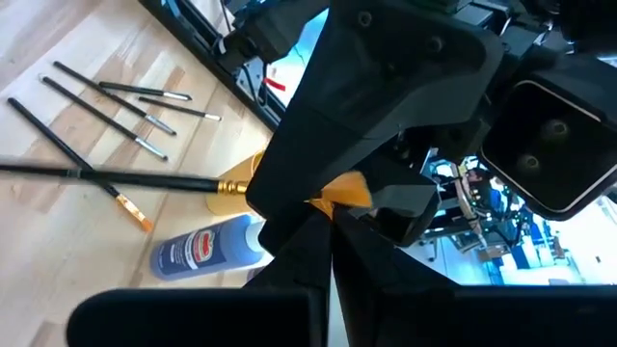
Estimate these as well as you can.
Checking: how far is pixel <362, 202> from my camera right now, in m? roughly 0.116 m
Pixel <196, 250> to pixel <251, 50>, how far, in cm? roughly 34.2 cm
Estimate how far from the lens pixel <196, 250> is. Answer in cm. roughly 31.4 cm
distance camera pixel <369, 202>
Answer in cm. roughly 12.0 cm
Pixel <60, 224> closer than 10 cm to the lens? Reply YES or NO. NO
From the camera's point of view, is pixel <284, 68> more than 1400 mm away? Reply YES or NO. NO
